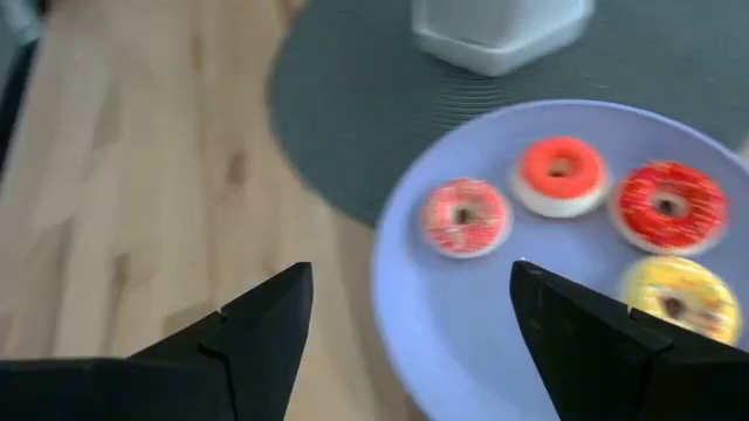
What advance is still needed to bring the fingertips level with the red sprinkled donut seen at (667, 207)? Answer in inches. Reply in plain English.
In the pointing direction, the distance still to close between the jaws and the red sprinkled donut seen at (667, 207) is 3 inches.
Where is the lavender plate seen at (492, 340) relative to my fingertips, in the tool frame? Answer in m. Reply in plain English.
The hand-frame displacement from the fingertips to the lavender plate seen at (492, 340) is 0.05 meters right, 0.08 meters down and 0.07 meters forward.
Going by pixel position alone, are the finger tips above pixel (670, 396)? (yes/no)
Yes.
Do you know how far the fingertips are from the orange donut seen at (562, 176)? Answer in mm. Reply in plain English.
The gap between the jaw tips and the orange donut seen at (562, 176) is about 141 millimeters.
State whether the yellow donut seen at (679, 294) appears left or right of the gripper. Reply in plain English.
To center on the yellow donut seen at (679, 294), the arm must translate right.
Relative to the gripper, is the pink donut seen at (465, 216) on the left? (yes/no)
no
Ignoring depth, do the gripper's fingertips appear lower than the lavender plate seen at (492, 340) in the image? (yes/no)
No.
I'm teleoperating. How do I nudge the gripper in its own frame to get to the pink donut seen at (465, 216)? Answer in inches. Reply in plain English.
Measured from the fingertips in the gripper frame, the pink donut seen at (465, 216) lies 2 inches right, 1 inch down and 4 inches forward.
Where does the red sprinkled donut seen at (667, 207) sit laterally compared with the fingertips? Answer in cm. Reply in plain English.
Centering the tool tip on the red sprinkled donut seen at (667, 207) calls for a sideways translation of 13 centimeters right.
